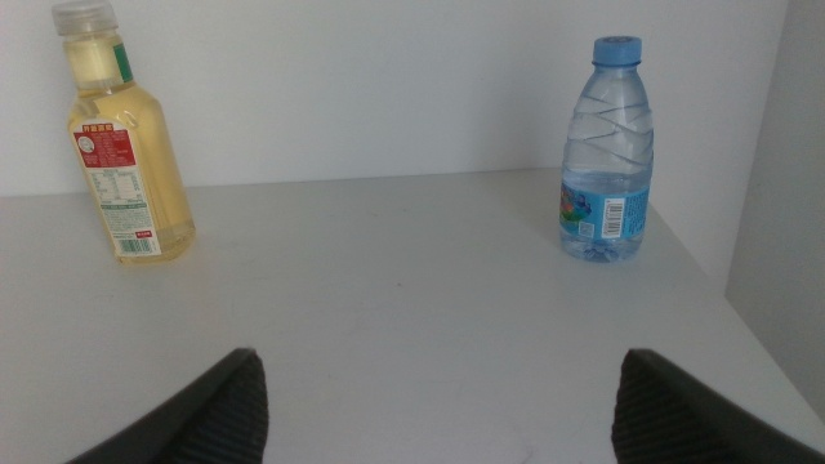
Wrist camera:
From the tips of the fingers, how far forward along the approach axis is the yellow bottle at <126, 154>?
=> 34.3 cm
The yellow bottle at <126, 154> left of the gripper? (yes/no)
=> yes
